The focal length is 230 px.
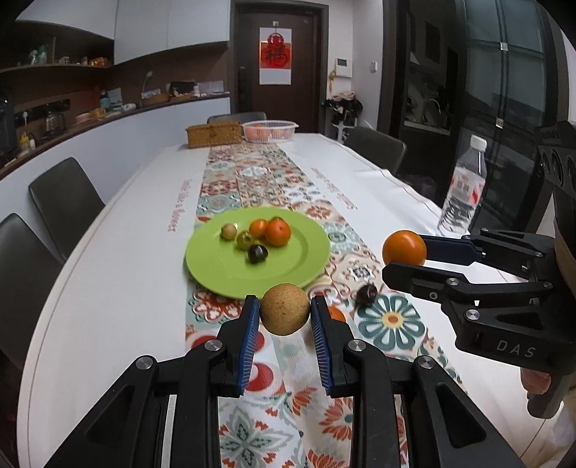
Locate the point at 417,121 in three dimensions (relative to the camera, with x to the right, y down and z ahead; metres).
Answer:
(1.601, -1.404, 2.303)

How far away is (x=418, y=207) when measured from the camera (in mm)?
520

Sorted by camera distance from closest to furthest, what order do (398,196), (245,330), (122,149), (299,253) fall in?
1. (245,330)
2. (299,253)
3. (398,196)
4. (122,149)

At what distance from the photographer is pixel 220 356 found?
74 millimetres

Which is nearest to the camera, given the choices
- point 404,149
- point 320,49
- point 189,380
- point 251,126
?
point 189,380

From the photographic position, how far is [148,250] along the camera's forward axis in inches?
14.13

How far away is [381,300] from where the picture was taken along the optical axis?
0.930 feet

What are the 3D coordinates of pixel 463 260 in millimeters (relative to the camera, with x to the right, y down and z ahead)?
(125, 17, 130)

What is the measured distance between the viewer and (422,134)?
1.903 m

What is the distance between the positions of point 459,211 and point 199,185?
609 mm

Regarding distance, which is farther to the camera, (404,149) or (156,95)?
(156,95)

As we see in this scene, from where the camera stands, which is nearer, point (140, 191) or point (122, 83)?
point (140, 191)

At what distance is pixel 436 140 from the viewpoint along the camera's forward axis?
6.478ft

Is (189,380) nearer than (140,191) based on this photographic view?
Yes

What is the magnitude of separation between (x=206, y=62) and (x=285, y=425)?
2387 mm

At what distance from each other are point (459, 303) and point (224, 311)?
24.9cm

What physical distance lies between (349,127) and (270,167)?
174.3cm

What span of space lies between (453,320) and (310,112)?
263.1cm

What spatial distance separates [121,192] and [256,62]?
6.806 ft

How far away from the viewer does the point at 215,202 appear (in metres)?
0.504

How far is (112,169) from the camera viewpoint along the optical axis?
1207 mm

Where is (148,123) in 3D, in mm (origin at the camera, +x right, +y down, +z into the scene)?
(-1163, -948, 1545)

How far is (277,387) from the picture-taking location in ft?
0.625
